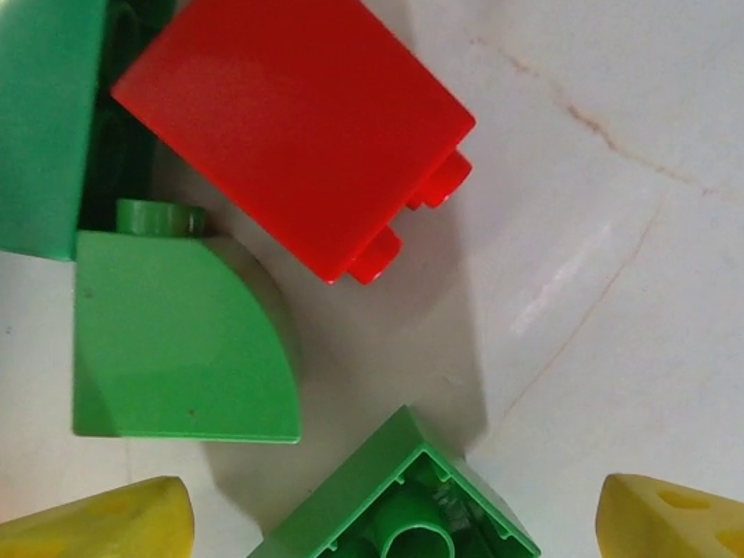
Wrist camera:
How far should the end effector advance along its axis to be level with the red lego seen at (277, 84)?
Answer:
Around 0.009 meters.
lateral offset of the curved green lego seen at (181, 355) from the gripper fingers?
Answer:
Left 0.030 meters.
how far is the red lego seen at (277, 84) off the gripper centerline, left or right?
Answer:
Left 0.016 meters.
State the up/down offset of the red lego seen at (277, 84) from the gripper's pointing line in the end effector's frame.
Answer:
Up 0.066 meters.
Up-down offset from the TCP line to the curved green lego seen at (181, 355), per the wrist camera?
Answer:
Up 0.032 meters.
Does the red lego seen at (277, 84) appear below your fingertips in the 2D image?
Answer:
No.
